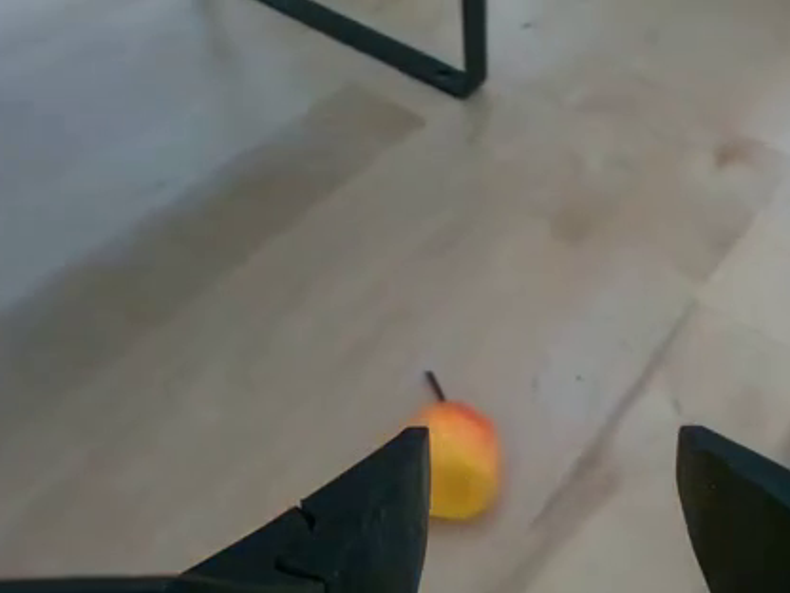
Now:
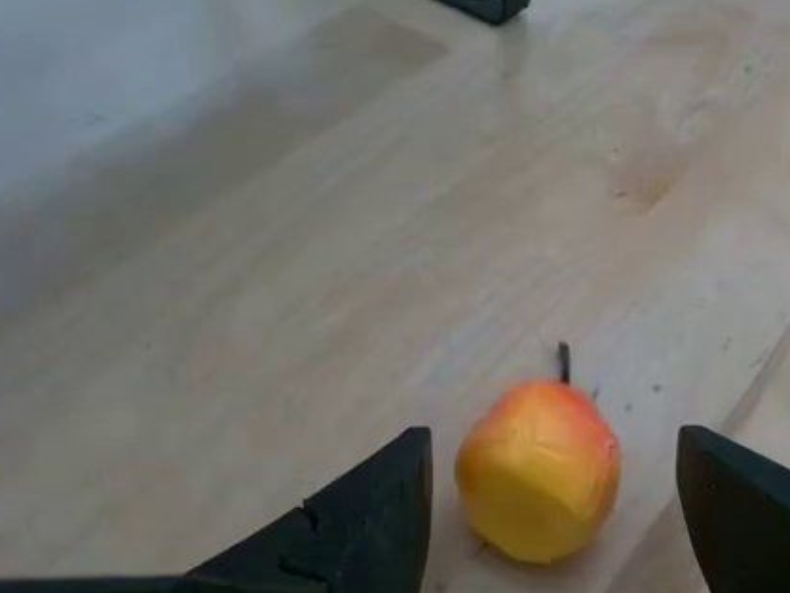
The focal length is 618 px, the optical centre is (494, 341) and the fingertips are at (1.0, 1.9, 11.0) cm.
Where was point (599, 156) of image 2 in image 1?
[539, 206]
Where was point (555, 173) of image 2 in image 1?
[507, 221]
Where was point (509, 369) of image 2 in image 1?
[477, 369]
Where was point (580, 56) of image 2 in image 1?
[527, 121]
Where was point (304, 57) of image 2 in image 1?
[310, 132]
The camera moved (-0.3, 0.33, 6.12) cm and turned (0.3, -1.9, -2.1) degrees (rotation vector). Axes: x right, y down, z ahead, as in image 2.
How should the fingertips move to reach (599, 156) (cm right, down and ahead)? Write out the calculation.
Match in image 1: (539, 206)
Lens distortion: small
Corrected for the turn = (539, 206) rotated by (-0.3, 1.9, 2.1) degrees = (564, 211)
Parallax in y = 211 − 156 = 55 px
Pixels from centre = 211 − 341 = -130 px
Depth = (focal length × move down − pixels from centre × move ahead) ÷ parallax = (618 × 0.33 − (-130) × 6.12) ÷ 55 = (203.94 − (-795.6)) ÷ 55 = 999.54 ÷ 55 = 18.2 cm
Right of the camera = (x − centre x) × depth ÷ focal length = (599 − 494) × 18.2 ÷ 618 = 3.1 cm
Down from the camera = (y − centre y) × depth ÷ focal length = (156 − 341) × 18.2 ÷ 618 = -5.4 cm
From the fingertips = (right, down, depth) − fingertips = (3.1, -5.4, 18.2) − (1.0, 1.9, 11.0) = (2.1, -7.3, 7.2) cm
If I closed now, would that point be between the fingertips? no
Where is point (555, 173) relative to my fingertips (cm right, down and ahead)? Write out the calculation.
Match in image 1: (507, 221)
Lens distortion: small
Corrected for the turn = (507, 221) rotated by (-0.3, 1.9, 2.1) degrees = (532, 225)
Parallax in y = 225 − 173 = 52 px
Pixels from centre = 225 − 341 = -116 px
Depth = (focal length × move down − pixels from centre × move ahead) ÷ parallax = (618 × 0.33 − (-116) × 6.12) ÷ 52 = (203.94 − (-709.92)) ÷ 52 = 913.86 ÷ 52 = 17.6 cm
Right of the camera = (x − centre x) × depth ÷ focal length = (555 − 494) × 17.6 ÷ 618 = 1.7 cm
Down from the camera = (y − centre y) × depth ÷ focal length = (173 − 341) × 17.6 ÷ 618 = -4.8 cm
From the fingertips = (right, down, depth) − fingertips = (1.7, -4.8, 17.6) − (1.0, 1.9, 11.0) = (0.7, -6.7, 6.6) cm
If I closed now, would that point be between the fingertips? no
